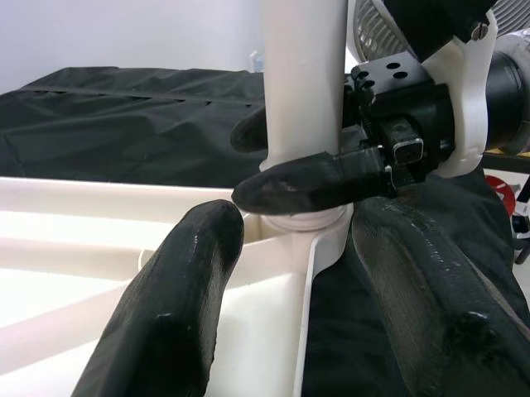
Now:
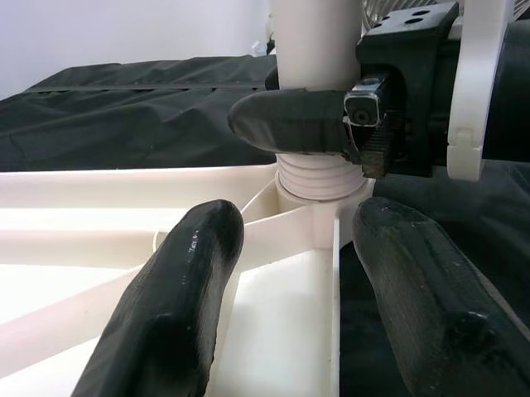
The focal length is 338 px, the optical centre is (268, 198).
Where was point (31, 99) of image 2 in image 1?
[28, 98]
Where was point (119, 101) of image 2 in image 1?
[116, 107]
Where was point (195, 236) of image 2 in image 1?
on the gripper
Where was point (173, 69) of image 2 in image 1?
[170, 78]
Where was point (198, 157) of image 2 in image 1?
[189, 171]
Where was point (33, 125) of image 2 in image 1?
[28, 125]
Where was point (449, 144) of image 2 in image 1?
moved
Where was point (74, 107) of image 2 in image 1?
[71, 109]
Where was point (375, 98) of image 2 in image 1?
moved
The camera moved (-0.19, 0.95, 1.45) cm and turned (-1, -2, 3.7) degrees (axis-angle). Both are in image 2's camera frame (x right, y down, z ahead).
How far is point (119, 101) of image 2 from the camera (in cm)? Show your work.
In image 1: (116, 107)
Lens distortion: small
With the camera's turn undone = (116, 107) rotated by (1, 2, -3.7) degrees = (124, 112)
Parallax in y = 112 - 101 = 11 px
Pixels from centre = 112 - 198 = -86 px
Depth = (focal length * move down - pixels from centre * move ahead) / parallax = (338 * 0.95 - (-86) * 1.45) / 11 = (321.1 - (-124.7)) / 11 = 445.8 / 11 = 40.5 cm
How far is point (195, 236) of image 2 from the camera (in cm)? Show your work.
In image 1: it moves with the camera, so can't triangulate
Depth ≈ 7.3 cm
